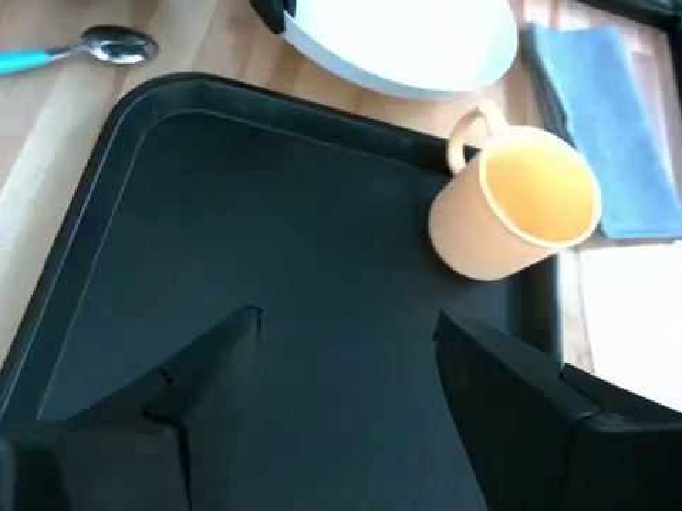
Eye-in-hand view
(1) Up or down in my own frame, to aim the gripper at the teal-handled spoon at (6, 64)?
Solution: You'd move up.
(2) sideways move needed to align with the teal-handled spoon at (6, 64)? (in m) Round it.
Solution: Approximately 0.23 m left.
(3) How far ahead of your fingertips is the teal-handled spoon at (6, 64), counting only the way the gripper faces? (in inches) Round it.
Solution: The teal-handled spoon at (6, 64): 10 in.
